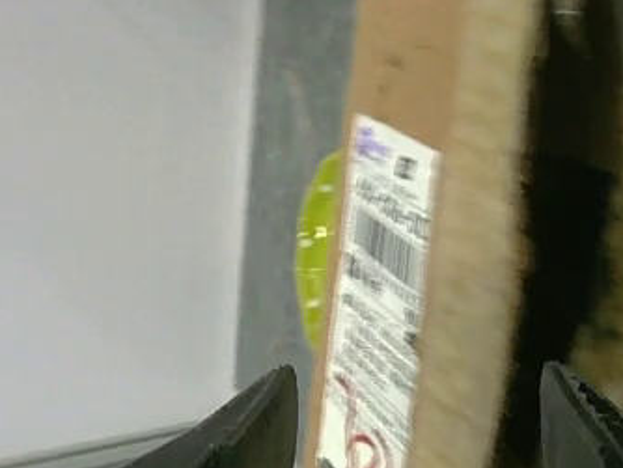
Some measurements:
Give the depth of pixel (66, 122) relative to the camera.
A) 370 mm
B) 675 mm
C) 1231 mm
B
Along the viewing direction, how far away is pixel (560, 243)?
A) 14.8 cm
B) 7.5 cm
A
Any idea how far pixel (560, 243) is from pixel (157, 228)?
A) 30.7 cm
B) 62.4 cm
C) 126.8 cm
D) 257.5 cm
B
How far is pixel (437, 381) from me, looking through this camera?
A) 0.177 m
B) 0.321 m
A
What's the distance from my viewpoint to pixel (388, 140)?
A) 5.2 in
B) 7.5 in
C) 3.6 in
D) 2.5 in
B
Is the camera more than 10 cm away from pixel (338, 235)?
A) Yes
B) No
A
